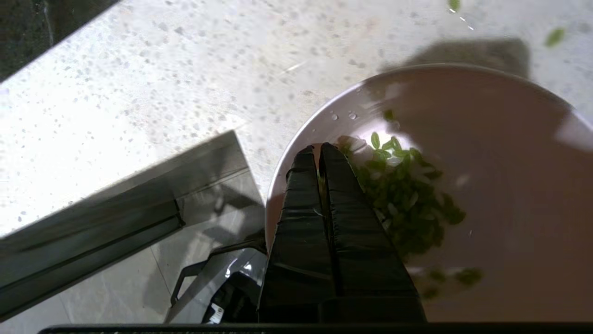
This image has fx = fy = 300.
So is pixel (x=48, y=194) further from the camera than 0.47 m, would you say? no
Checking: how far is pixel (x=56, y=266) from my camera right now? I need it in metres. 0.666 m
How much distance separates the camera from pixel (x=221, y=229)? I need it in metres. 1.080 m
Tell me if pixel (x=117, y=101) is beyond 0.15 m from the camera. yes
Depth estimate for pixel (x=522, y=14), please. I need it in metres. 0.127 m
